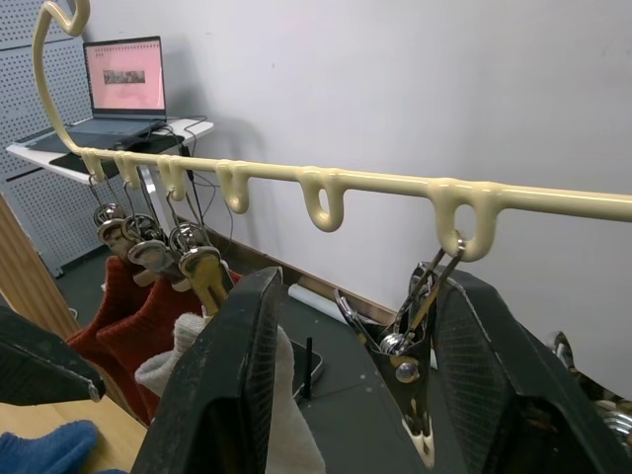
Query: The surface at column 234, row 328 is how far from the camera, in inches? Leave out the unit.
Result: 2.8
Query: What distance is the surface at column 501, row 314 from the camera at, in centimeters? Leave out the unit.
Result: 7.4
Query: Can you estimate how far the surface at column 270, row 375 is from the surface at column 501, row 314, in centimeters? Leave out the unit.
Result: 4.8
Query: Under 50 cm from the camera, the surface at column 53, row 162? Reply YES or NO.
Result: NO
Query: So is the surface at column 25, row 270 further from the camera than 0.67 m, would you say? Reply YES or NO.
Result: NO
